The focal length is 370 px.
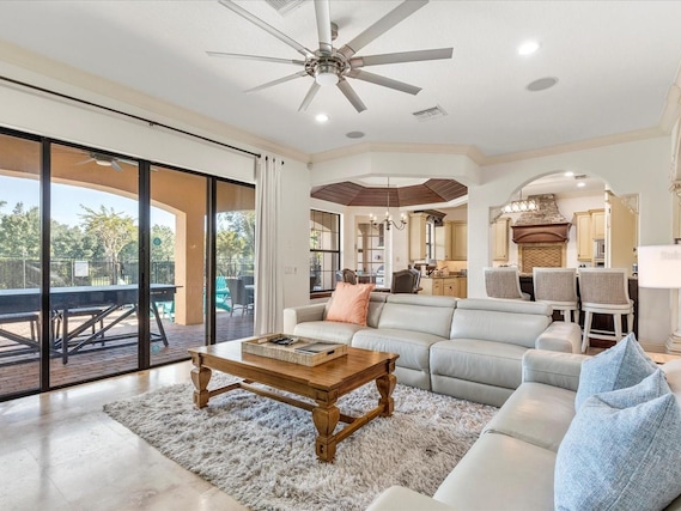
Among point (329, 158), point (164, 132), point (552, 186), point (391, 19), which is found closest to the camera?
point (391, 19)

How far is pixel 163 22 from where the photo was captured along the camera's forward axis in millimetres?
2508

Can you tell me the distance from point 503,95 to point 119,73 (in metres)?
3.63

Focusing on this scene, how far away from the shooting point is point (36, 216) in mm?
3117

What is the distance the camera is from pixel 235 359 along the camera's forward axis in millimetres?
2600

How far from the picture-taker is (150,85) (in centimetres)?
344

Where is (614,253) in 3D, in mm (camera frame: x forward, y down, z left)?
(6601, -42, -4734)

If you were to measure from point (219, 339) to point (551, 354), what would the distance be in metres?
3.74

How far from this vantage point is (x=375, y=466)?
2071mm

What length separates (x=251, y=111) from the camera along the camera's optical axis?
161 inches

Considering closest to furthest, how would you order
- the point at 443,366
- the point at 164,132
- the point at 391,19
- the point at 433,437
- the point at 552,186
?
the point at 391,19 < the point at 433,437 < the point at 443,366 < the point at 164,132 < the point at 552,186

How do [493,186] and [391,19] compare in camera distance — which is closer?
[391,19]

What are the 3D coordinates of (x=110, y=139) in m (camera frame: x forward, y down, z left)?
(3.47, -1.13, 2.24)

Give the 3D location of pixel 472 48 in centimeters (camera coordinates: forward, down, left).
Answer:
(289, -160, -101)

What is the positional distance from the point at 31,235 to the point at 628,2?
4.81 m

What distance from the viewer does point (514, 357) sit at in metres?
2.87

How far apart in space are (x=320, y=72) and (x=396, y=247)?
6.62 meters

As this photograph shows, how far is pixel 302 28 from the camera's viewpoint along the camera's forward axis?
2605mm

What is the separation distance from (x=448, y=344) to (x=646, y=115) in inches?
139

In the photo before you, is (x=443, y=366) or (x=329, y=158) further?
(x=329, y=158)

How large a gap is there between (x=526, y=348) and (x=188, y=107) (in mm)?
4089

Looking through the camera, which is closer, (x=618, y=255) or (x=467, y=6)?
(x=467, y=6)

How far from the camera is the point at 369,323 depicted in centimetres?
411
